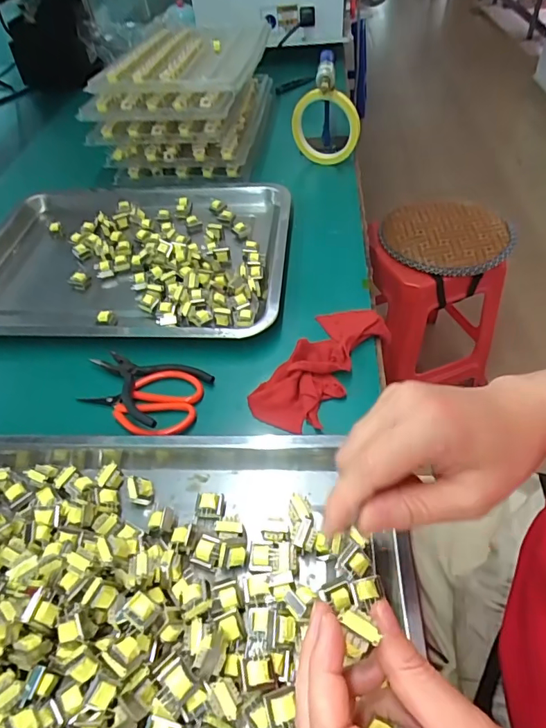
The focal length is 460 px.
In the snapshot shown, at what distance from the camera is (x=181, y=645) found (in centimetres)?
28.2

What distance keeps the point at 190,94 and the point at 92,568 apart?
57.0 cm

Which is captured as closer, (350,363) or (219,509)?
(219,509)

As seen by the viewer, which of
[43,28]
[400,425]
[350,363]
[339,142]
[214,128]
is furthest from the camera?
[43,28]

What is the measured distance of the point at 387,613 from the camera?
21.5cm

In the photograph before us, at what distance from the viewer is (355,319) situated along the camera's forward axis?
0.47 metres

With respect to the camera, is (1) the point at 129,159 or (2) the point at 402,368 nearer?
(1) the point at 129,159

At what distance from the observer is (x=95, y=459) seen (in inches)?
15.20

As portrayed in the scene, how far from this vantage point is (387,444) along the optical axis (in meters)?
0.22

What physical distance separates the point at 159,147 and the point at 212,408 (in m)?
0.44

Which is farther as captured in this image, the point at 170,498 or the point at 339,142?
the point at 339,142

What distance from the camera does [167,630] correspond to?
280 mm

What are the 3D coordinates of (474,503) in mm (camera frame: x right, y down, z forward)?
(96, 66, 217)

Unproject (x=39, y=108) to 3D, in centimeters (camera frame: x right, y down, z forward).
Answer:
(-52.6, -57.6, 102.7)

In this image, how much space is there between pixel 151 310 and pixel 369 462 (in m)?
0.34

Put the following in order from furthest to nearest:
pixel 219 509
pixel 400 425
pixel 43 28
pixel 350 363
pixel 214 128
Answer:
pixel 43 28
pixel 214 128
pixel 350 363
pixel 219 509
pixel 400 425

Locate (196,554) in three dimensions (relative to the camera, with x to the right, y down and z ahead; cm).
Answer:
(-5.3, 13.2, 31.6)

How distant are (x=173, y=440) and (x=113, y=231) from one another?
0.35m

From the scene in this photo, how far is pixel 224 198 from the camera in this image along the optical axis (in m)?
0.63

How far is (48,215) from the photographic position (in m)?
0.66

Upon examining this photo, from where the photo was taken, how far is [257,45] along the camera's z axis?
76.4 cm

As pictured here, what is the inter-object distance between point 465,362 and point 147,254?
34.88 inches

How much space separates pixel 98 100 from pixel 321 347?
0.48 m
